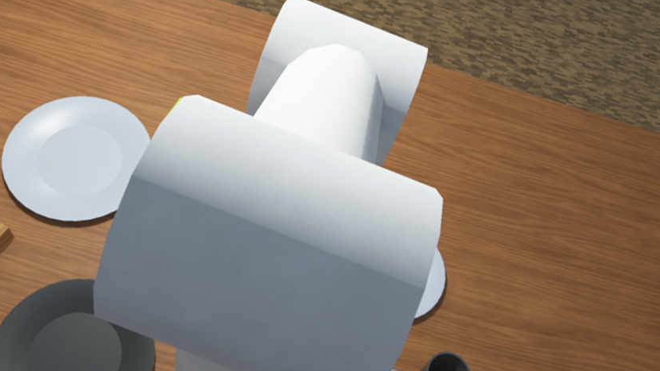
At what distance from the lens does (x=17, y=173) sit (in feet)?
3.192

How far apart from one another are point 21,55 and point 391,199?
1044mm

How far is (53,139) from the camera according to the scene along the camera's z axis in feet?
3.349

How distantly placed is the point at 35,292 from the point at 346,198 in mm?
811

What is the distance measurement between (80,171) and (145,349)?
12.19 inches

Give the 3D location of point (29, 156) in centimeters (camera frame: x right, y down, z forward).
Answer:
(-47.6, -4.5, 99.5)

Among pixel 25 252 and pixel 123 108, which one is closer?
pixel 25 252

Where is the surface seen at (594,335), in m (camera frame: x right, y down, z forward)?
(0.443, 0.252, 1.067)

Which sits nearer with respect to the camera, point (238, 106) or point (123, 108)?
point (123, 108)

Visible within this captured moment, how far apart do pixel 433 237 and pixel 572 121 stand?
3.770 ft

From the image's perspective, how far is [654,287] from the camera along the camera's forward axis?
3.718 feet

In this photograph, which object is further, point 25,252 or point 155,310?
point 25,252

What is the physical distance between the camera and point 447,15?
225.1cm

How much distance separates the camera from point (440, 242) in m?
1.086

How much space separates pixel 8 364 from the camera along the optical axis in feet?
2.797

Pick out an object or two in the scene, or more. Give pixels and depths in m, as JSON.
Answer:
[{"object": "plate", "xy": [73, 157], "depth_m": 1.014}]

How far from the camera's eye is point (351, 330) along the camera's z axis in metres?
0.210

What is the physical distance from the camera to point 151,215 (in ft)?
0.684
